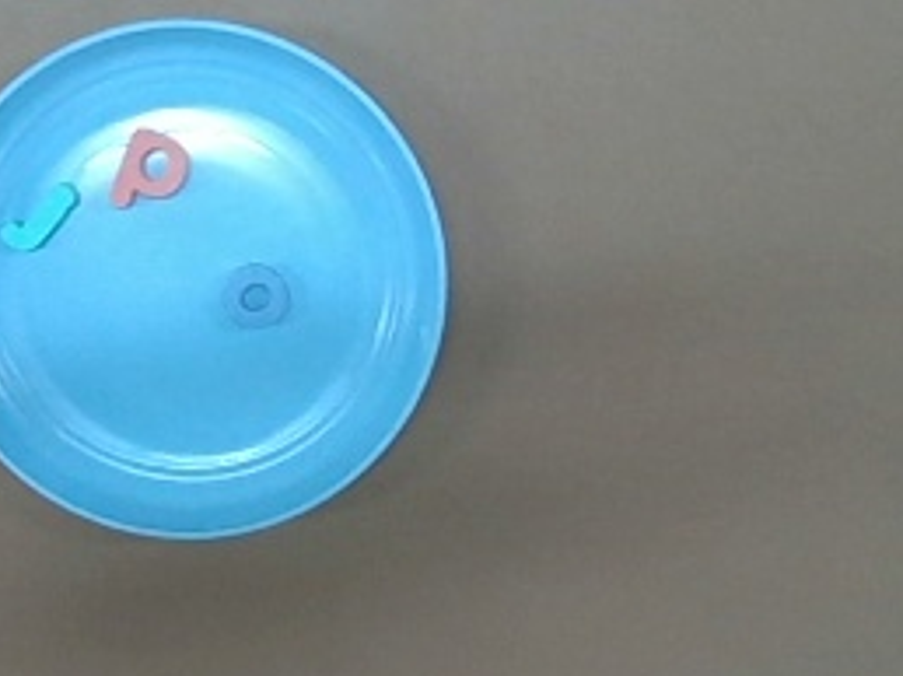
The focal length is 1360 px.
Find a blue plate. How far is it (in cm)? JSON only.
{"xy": [183, 267], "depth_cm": 52.8}
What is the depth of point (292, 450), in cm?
53.8
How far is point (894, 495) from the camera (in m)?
0.555
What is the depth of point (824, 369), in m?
0.543
